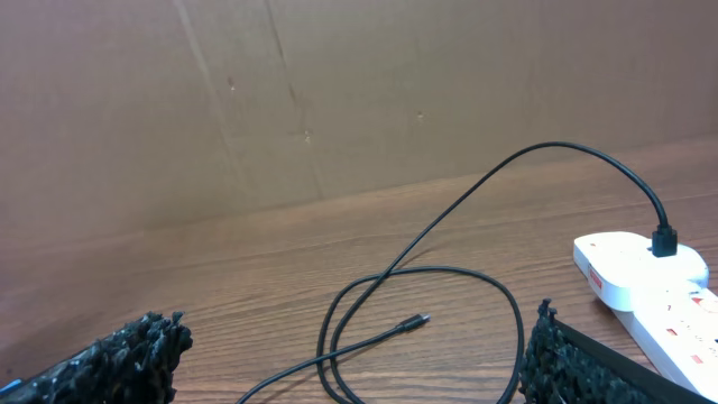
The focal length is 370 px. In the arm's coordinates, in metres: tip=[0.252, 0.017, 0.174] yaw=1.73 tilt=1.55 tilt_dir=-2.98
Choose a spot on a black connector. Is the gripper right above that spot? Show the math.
Black connector: at (664, 248)
Spot straight below the gripper: below the image
Error right in the image ≈ 0.200 m
Error up in the image ≈ 0.151 m
Image right, in the arm's axes = (cos(yaw), sin(yaw)) = (cos(1.73), sin(1.73)) = (-0.159, 0.987)
Image up, in the arm's axes = (-sin(yaw), cos(yaw)) = (-0.987, -0.159)
Move = error right × image right + error up × image up = 0.200 × (-0.159, 0.987) + 0.151 × (-0.987, -0.159) = (-0.181, 0.173) m
Target = tip + move = (0.252, 0.017) + (-0.181, 0.173) = (0.071, 0.190) m
Distance to move = √((-0.181)² + 0.173²) = 0.250 m
Lined up (within 0.02 m)? 0.250 ≥ 0.02, so no
